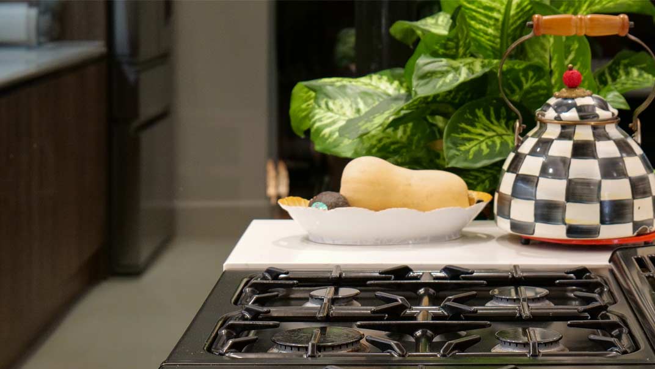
Which object, the white scalloped bowl at x=382, y=224 or the kettle lid at x=577, y=108, has the longer longest side? -> the white scalloped bowl
How far from the kettle lid at x=577, y=108 is the checkered tea kettle at x=585, y=156? Answer in m. -> 0.07 m
Tell me how far into the scene the butternut squash at x=400, y=186 sits, measured from the camera. Answer in m. -> 2.32 m
